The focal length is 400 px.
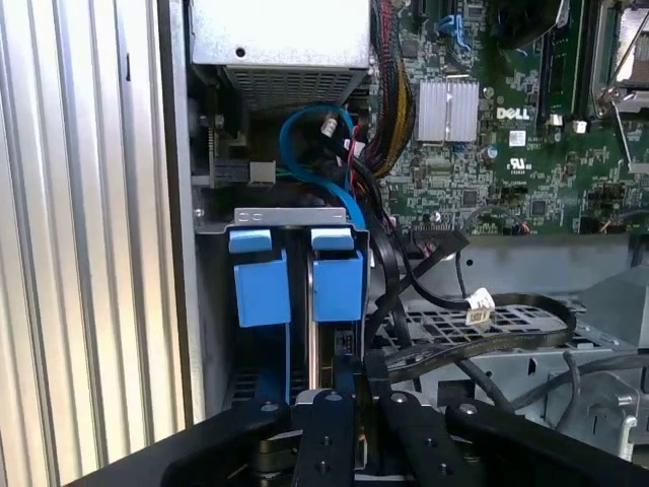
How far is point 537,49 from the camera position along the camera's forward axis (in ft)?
0.948

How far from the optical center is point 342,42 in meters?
0.140

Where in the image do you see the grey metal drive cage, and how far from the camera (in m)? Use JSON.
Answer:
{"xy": [288, 216], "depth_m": 0.157}

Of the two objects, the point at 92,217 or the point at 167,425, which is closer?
the point at 92,217

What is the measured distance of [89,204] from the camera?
0.970 feet

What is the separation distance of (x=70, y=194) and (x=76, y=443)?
0.203 meters

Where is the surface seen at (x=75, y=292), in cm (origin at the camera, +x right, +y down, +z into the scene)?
(-19.2, 3.4, 30.5)

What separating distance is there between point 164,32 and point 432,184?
0.216m

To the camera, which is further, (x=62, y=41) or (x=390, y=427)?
(x=62, y=41)

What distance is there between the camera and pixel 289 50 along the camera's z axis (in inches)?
5.45

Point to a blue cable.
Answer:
(285,144)

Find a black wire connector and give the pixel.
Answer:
(345, 342)

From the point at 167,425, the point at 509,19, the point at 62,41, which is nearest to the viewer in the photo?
the point at 509,19

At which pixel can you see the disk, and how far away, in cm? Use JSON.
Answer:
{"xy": [336, 287], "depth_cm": 16.5}

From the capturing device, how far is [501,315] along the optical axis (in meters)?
0.313

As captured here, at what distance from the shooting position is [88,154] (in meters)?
0.290

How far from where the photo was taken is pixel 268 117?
0.740 ft

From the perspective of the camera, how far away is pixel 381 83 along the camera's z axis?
0.213m

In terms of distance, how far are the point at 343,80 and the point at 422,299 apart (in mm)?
212

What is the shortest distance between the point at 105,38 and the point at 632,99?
1.268 feet

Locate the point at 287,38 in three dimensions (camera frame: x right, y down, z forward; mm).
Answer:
(-13, -73, 138)
